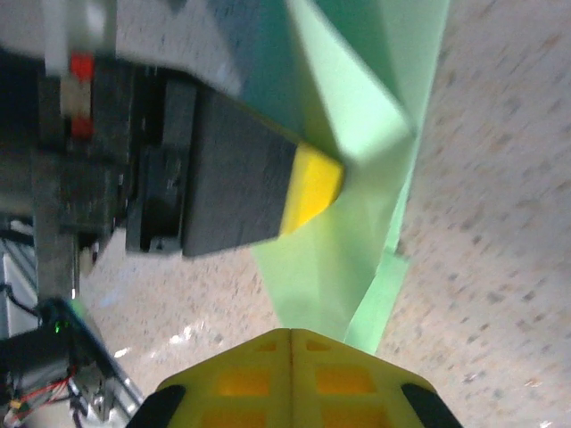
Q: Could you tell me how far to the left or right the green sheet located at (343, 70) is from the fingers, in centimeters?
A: To be in line with the green sheet located at (343, 70), the fingertips should slide 2.2 cm to the right.
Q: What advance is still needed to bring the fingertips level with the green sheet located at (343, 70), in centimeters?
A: The forward offset of the green sheet located at (343, 70) from the gripper's fingertips along the approach axis is 9.1 cm.
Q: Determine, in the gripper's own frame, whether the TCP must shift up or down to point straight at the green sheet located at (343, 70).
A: To aim directly at the green sheet located at (343, 70), the end effector must shift, in its own frame, up.
